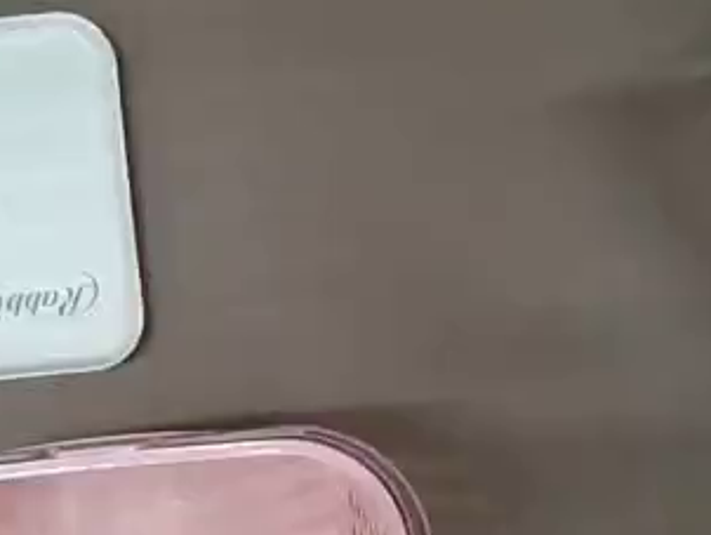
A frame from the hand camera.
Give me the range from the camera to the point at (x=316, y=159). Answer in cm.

About 59.1 cm.

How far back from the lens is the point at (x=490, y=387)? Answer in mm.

About 590 mm.

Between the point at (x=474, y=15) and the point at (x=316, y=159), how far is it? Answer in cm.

About 13.4 cm.

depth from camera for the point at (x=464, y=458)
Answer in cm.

About 58.7 cm.

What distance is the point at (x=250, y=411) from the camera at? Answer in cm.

About 58.1 cm.

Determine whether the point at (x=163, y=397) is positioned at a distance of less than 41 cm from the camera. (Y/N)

N.

